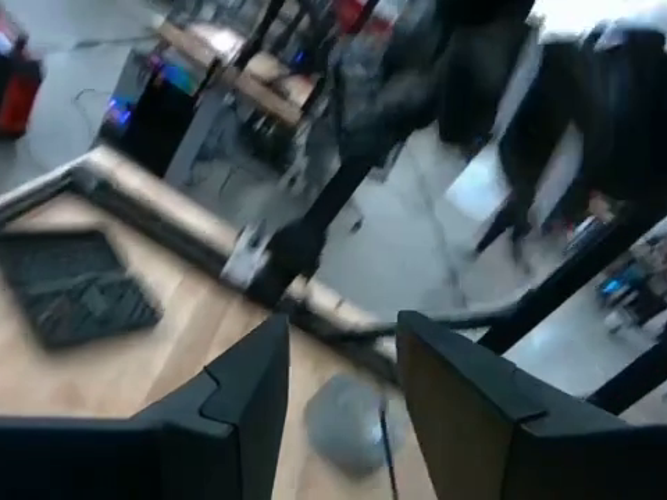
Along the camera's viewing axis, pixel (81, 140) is 231 centimeters out.
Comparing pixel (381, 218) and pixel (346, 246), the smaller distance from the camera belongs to pixel (346, 246).
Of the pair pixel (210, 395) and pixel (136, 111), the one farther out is pixel (136, 111).
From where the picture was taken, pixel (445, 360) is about 8 centimeters away.
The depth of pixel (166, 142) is 238 centimeters.
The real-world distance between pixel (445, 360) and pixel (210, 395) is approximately 4 centimeters.
